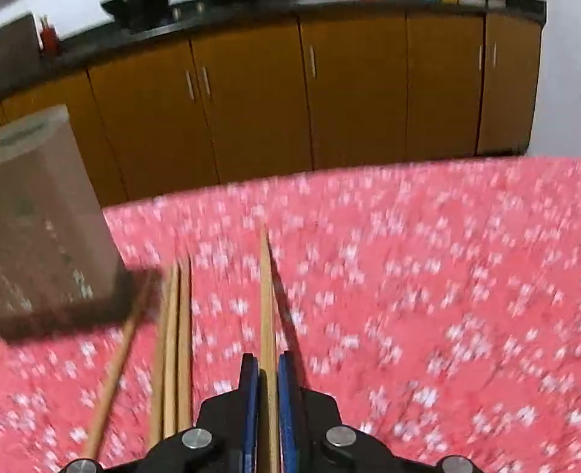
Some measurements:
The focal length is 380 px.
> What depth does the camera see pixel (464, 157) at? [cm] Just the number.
159.6
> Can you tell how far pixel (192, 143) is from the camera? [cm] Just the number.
133.4
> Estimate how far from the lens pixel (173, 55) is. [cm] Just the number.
113.3
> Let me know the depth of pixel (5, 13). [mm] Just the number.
1216
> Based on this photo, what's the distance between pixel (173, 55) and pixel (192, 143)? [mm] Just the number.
343
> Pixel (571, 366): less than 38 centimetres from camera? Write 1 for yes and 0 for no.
1
